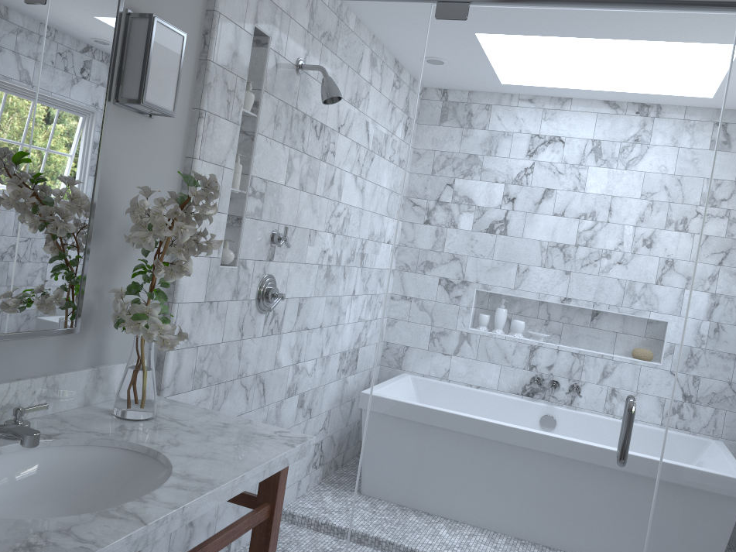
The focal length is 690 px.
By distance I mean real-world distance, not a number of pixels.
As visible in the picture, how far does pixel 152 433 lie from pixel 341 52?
529 cm

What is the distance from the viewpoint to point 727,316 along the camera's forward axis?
18.8ft

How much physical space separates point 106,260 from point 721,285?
5.38 m

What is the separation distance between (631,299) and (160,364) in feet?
15.2

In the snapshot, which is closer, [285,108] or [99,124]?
[99,124]

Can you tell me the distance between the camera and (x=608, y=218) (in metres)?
6.24

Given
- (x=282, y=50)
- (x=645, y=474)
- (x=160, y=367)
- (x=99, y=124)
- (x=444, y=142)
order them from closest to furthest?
(x=99, y=124)
(x=160, y=367)
(x=645, y=474)
(x=282, y=50)
(x=444, y=142)

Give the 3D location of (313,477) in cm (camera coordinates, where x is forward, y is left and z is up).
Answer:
(527, 42, -155)

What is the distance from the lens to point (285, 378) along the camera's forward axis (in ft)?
16.9

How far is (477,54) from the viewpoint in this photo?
21.6 ft

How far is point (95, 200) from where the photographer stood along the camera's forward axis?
1.88 meters

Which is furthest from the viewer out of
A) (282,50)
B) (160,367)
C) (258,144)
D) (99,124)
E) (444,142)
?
(444,142)

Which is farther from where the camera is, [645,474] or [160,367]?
[645,474]

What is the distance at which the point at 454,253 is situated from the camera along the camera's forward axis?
644 centimetres

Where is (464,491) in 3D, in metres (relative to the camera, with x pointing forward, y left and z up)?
(4.85, -0.68, -1.52)

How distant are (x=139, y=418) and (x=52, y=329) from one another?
13.5 inches

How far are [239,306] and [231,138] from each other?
1.49 m

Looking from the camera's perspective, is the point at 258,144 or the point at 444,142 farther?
the point at 444,142

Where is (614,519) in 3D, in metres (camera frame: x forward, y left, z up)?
(4.60, -1.66, -1.64)

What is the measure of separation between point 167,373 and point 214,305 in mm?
2806

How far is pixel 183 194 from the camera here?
1.85 metres

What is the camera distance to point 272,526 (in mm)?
1926

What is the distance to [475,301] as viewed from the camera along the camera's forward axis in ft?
20.4
